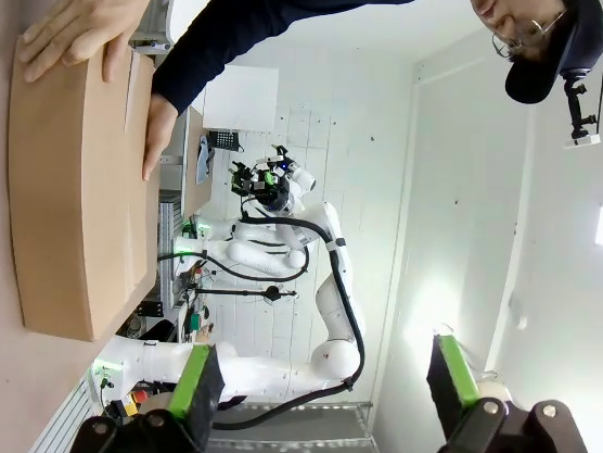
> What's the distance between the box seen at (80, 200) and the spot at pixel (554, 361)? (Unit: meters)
It comes to 1.952 meters.
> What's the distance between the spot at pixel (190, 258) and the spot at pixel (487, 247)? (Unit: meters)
It comes to 1.726 meters.
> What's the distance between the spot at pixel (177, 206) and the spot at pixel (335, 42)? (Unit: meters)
It comes to 2.022 meters.
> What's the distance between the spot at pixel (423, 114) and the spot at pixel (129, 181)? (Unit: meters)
It comes to 2.977 meters.
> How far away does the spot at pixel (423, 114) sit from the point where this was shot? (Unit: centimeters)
Roughly 307.7 centimeters.
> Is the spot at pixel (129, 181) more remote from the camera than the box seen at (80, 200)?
yes
